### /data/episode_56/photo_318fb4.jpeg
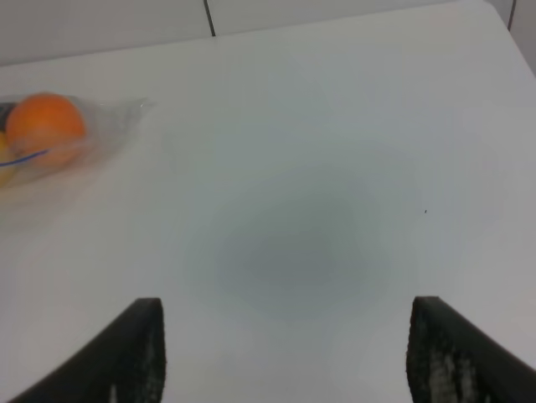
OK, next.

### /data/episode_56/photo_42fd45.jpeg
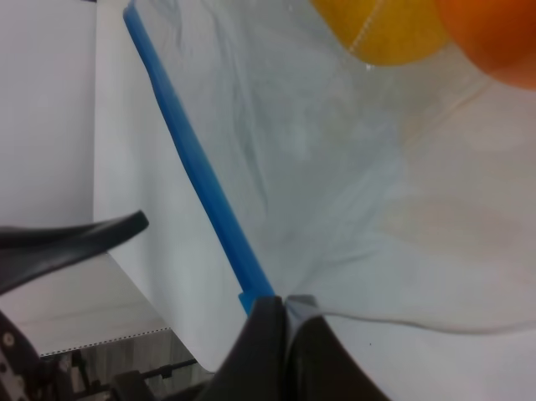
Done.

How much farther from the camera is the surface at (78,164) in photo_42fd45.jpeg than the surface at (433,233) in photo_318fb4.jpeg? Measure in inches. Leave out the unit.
11
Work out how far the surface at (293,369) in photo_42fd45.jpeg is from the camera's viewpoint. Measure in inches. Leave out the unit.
4
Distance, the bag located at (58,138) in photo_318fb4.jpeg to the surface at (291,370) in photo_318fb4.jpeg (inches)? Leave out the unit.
13
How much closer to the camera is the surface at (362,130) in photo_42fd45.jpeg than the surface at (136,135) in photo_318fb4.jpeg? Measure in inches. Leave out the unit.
11
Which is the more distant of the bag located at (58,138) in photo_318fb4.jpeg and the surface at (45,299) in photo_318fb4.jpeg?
bag located at (58,138) in photo_318fb4.jpeg
